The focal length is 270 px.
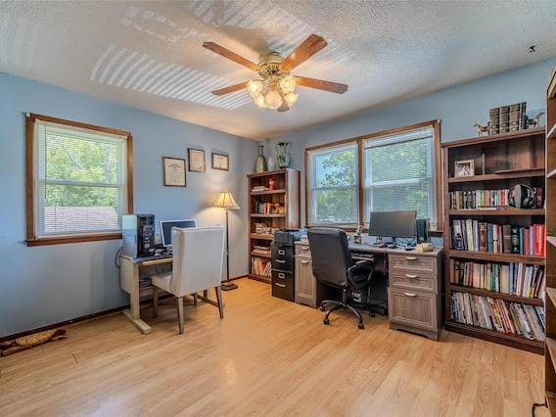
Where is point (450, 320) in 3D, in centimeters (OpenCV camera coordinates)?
(162, 105, 251)

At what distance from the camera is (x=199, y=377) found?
6.03ft

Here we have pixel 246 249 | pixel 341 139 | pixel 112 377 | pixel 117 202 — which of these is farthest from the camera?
pixel 246 249

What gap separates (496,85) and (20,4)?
3.73 metres

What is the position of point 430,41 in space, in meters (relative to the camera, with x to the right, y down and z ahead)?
(1.13, -1.24, 1.99)

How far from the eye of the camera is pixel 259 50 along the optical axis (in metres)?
2.06

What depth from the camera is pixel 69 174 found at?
273 centimetres

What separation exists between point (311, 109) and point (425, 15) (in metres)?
1.66

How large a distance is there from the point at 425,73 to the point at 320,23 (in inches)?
50.1

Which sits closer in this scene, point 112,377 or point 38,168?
point 112,377

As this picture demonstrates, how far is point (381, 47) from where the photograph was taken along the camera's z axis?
2046 mm

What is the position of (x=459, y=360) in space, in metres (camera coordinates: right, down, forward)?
(1.37, 1.15, 2.03)

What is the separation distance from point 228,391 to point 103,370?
0.98 meters

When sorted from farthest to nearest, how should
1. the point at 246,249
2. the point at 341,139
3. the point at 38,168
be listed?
1. the point at 246,249
2. the point at 341,139
3. the point at 38,168

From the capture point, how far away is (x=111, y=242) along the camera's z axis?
2.97 meters

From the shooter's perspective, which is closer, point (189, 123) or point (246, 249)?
point (189, 123)

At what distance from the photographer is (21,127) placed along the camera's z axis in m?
2.43

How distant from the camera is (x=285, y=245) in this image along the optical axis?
3.43 metres

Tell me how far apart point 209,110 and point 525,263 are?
3.46m

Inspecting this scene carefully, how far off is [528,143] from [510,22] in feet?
3.43

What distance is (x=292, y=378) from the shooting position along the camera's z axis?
6.00 ft

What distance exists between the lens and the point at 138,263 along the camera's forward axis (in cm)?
263
